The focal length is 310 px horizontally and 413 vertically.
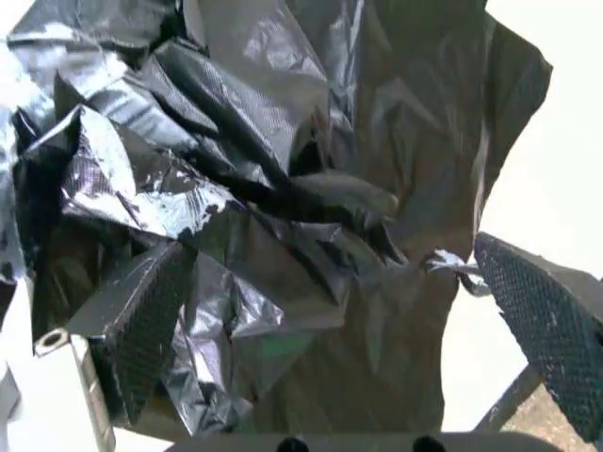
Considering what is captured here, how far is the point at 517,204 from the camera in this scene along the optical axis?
0.343 meters

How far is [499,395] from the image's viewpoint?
0.549m

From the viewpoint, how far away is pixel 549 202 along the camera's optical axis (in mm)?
348

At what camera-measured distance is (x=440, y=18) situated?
0.226 metres

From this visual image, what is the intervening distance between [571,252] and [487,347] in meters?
0.152

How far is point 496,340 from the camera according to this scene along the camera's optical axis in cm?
46.5

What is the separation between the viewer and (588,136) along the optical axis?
1.021 ft

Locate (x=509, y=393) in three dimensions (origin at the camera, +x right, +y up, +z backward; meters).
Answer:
(0.386, -0.226, -0.542)

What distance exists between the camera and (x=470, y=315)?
1.398 ft

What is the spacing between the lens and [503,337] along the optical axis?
0.464m

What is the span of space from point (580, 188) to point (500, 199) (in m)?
0.100

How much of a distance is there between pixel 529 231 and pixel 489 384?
0.265 meters

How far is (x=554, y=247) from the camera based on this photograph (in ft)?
1.263

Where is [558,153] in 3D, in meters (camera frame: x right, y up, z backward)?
(0.278, 0.058, -0.317)

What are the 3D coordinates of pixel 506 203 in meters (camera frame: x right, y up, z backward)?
(0.238, 0.019, -0.341)

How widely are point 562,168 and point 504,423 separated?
0.432 m

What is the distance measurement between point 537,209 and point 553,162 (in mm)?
47

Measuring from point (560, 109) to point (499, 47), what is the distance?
109 millimetres
